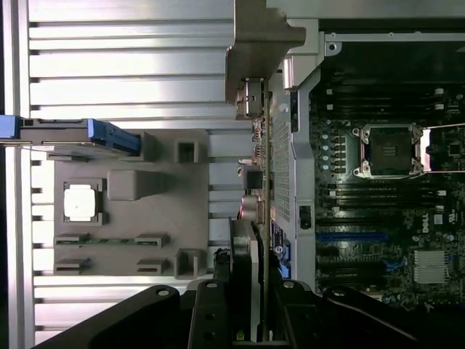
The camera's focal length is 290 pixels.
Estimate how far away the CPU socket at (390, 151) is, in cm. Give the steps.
Actual size ≈ 8.1 cm
Opposite edges: (360, 151), (420, 151)
Size in pixels = 420 − 360 = 60 px
Distance from the camera = focal length × actual size / size in pixels = 290 × 8.1 / 60 = 39.1 cm
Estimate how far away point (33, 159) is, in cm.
41.0
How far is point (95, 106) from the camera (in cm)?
41.0
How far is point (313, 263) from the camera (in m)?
0.24
